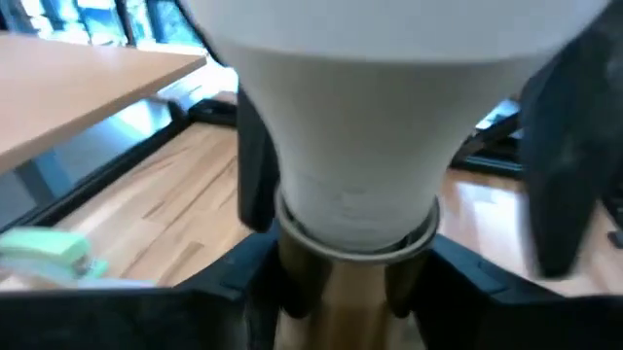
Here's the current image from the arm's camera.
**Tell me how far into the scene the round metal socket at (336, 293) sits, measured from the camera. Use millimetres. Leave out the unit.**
73

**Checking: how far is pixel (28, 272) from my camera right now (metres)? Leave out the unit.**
0.352

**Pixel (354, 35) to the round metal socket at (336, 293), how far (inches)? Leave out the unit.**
2.2

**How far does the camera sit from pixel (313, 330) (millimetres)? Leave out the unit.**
83

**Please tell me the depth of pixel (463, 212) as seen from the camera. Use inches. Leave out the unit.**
18.3

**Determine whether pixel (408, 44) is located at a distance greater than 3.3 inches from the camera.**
No

